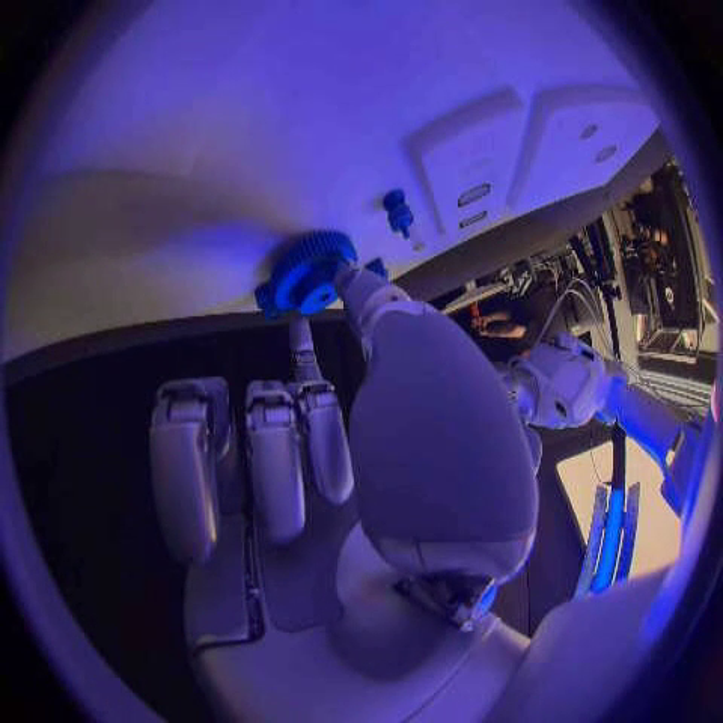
**In this picture, how far from the camera is the gear located at 308,271, in cm? Return JSON.**
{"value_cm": 12}

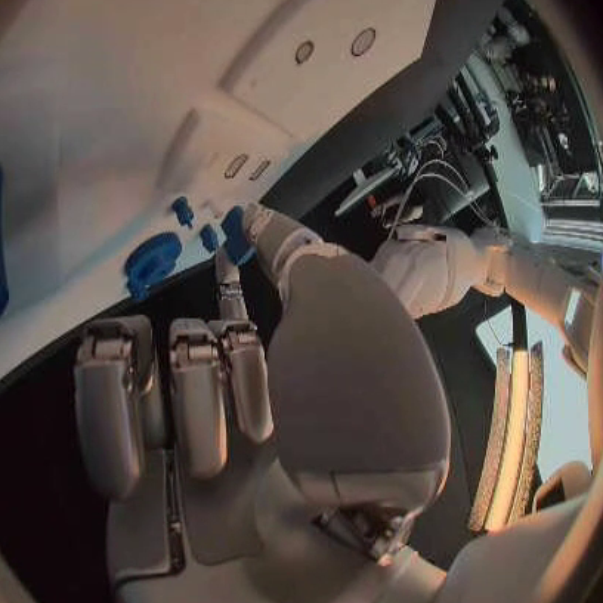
**In this picture, how far from the camera is the spot at pixel 389,161, in cm? Return JSON.**
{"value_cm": 131}

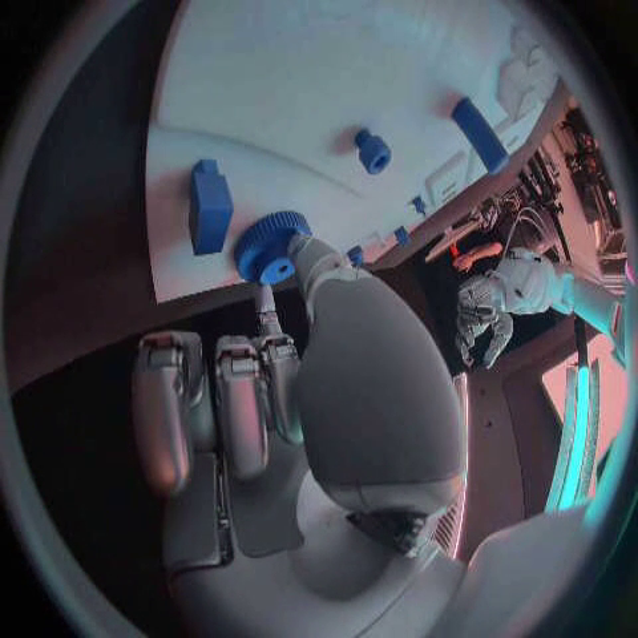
**In this picture, how far from the camera is the blue block located at 210,206, in cm? Return JSON.**
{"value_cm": 5}

